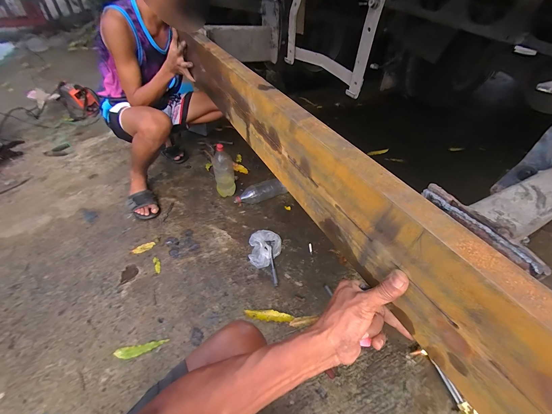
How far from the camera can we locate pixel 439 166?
154.1 centimetres

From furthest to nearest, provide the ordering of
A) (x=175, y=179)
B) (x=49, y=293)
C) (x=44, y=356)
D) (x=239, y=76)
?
(x=175, y=179), (x=49, y=293), (x=44, y=356), (x=239, y=76)

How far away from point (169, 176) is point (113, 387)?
34.45 inches

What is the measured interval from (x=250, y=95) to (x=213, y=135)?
1.13 metres

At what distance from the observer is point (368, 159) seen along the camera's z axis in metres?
0.31

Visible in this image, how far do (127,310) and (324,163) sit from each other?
85.2 cm

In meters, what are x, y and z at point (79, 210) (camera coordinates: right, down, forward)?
(-0.884, 0.014, 1.106)

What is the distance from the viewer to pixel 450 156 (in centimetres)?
170.8

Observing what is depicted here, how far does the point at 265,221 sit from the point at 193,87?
29.31 inches

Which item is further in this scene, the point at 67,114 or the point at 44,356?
the point at 67,114

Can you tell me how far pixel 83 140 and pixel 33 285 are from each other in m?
0.88

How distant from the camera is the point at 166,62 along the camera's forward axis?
835 mm

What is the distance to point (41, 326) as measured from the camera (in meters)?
0.80

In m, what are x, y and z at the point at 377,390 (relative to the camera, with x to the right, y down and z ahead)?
(0.306, 0.552, 0.741)

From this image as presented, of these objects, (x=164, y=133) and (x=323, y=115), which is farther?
(x=323, y=115)

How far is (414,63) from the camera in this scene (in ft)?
5.89

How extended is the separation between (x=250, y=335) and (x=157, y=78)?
90.6 cm

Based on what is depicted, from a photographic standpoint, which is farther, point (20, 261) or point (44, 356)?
point (20, 261)

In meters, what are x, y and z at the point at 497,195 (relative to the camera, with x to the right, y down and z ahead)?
(0.254, -0.013, 0.282)

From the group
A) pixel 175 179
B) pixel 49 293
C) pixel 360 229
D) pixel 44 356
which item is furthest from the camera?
pixel 175 179

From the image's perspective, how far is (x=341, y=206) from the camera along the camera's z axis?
0.35m

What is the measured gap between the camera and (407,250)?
26.9 centimetres

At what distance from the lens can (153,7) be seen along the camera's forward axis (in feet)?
3.35
